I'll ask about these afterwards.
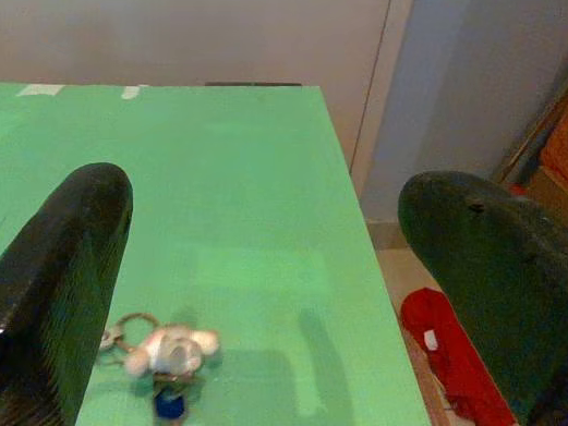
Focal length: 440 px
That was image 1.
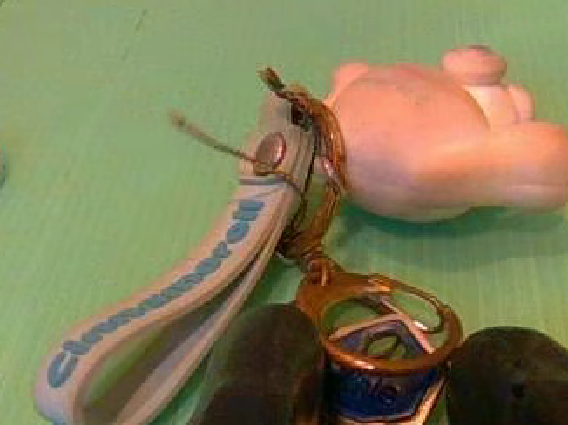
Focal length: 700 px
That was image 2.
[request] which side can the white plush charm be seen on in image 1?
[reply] left
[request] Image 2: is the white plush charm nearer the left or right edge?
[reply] right
